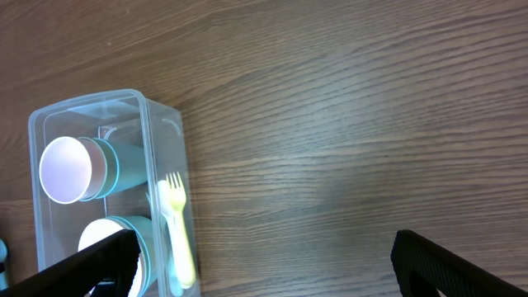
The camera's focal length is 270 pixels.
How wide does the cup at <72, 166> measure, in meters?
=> It measures about 0.080m.
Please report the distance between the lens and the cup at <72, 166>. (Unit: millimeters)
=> Approximately 296mm.
